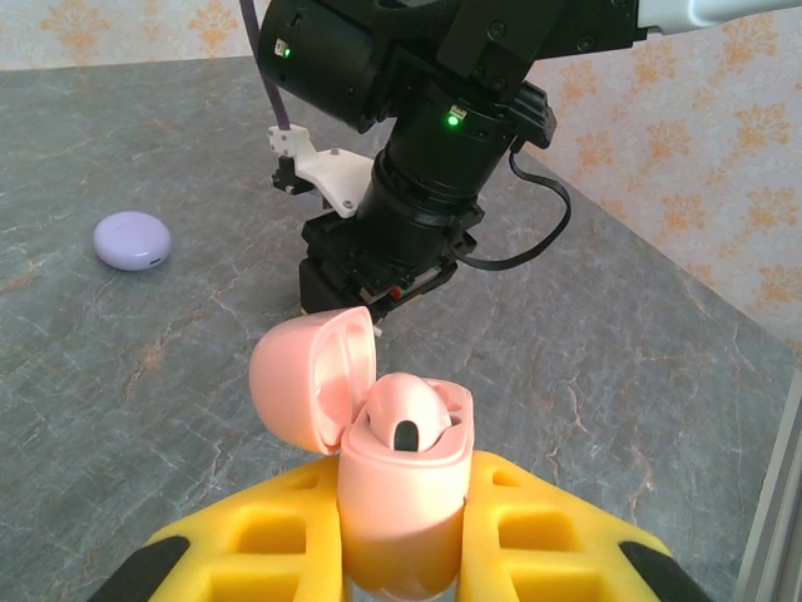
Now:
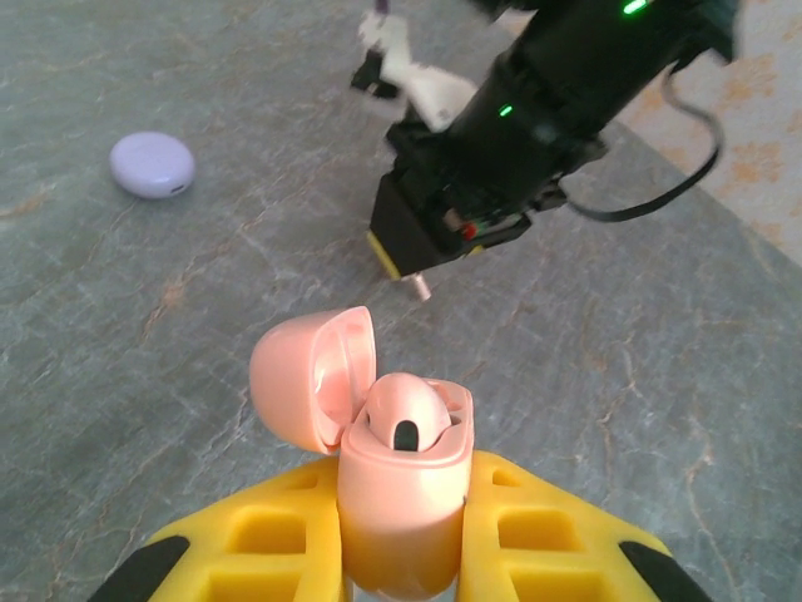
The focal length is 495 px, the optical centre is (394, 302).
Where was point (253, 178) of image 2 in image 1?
[225, 248]
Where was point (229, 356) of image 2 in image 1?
[204, 412]
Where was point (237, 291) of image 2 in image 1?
[211, 352]
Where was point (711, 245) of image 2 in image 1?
[648, 287]
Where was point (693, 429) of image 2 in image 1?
[635, 458]
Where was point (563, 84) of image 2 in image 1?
moved
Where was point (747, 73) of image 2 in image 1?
[667, 135]
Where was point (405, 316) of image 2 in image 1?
hidden
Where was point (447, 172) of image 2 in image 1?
moved
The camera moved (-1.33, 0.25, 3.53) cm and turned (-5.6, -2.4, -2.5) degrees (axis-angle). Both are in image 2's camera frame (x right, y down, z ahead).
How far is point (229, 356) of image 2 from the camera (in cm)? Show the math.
Match in image 1: (204, 412)
Lens distortion: small
Without the rotation = (204, 412) rotated by (5.6, 2.4, 2.5) degrees = (227, 353)
Disparity in y = 353 - 356 = -3 px, too small to triangulate
Depth by eye ≈ 26.8 cm
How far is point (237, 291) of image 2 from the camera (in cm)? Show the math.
Match in image 1: (211, 352)
Lens distortion: small
Without the rotation = (211, 352) rotated by (5.6, 2.4, 2.5) degrees = (234, 296)
Disparity in y = 296 - 291 = 5 px, too small to triangulate
Depth by eye ≈ 29.3 cm
